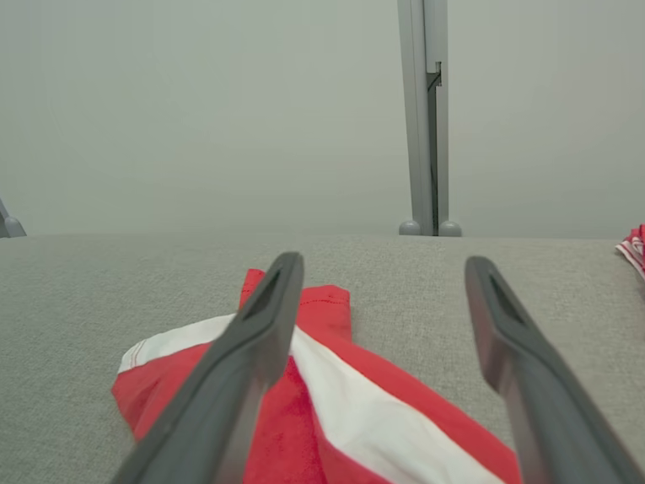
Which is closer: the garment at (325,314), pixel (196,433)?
pixel (196,433)

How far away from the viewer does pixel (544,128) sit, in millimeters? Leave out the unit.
564

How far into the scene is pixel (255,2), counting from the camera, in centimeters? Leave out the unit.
63.2

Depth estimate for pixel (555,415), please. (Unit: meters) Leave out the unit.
0.062

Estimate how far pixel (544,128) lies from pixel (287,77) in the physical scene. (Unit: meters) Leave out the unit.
0.405

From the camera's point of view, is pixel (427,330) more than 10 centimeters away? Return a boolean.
true

